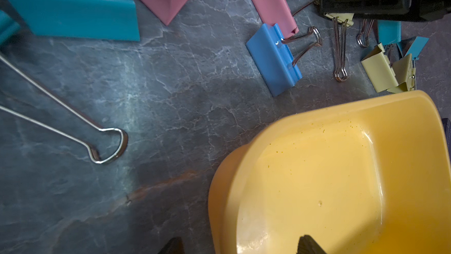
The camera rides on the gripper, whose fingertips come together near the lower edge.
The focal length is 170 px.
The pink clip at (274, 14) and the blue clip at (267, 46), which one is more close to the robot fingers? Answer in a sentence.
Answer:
If you compare the pink clip at (274, 14) and the blue clip at (267, 46), the one nearest the gripper jaws is the blue clip.
